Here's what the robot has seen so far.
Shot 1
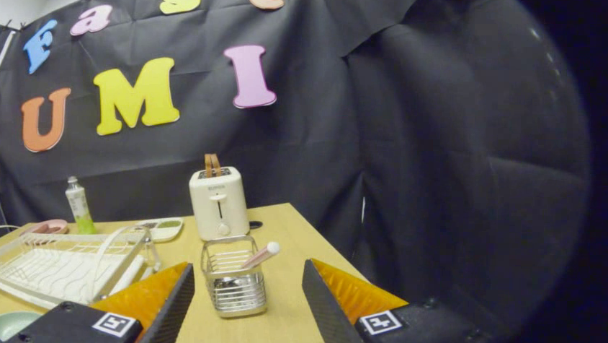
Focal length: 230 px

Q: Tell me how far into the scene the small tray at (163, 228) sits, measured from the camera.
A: roughly 53.0 centimetres
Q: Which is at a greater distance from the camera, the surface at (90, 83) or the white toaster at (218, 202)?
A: the surface at (90, 83)
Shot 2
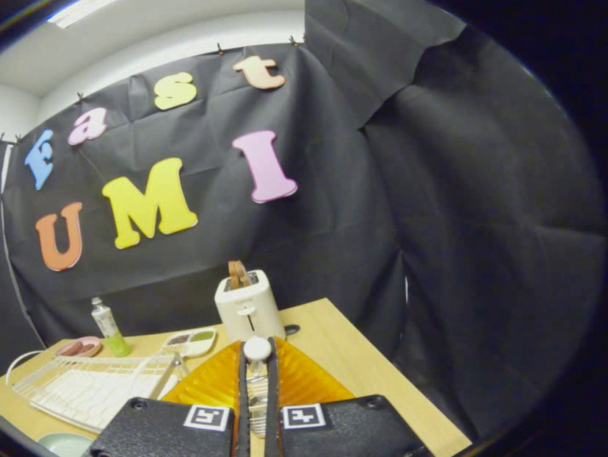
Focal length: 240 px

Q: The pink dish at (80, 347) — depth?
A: roughly 40.6 centimetres
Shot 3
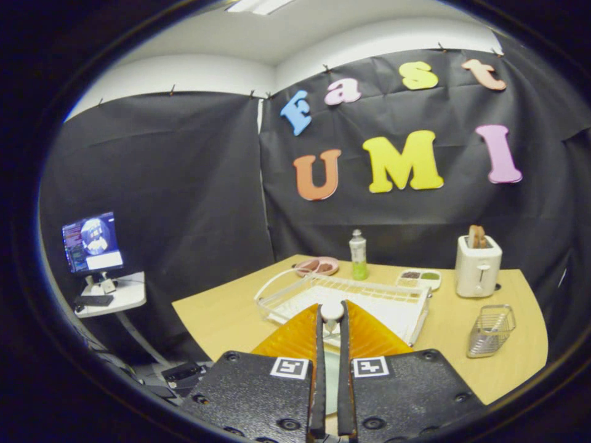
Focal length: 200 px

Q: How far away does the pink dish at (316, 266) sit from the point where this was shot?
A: roughly 84.2 centimetres
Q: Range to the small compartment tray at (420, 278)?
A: roughly 59.5 centimetres
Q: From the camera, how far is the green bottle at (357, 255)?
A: roughly 69.0 centimetres
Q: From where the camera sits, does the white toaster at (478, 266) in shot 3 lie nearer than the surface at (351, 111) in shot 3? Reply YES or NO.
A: YES
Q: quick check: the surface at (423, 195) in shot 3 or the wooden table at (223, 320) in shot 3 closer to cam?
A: the wooden table at (223, 320) in shot 3
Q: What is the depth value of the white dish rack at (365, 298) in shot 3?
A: roughly 50.8 centimetres
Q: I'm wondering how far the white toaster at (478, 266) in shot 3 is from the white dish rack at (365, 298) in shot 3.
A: roughly 34.9 centimetres
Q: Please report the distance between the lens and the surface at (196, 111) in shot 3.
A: roughly 92.2 centimetres
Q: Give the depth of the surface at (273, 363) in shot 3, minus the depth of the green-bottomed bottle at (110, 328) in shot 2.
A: -35.7 centimetres
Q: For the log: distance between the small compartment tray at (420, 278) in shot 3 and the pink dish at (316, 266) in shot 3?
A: roughly 44.2 centimetres
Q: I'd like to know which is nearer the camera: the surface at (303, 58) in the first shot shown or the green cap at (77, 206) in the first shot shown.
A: the green cap at (77, 206) in the first shot shown
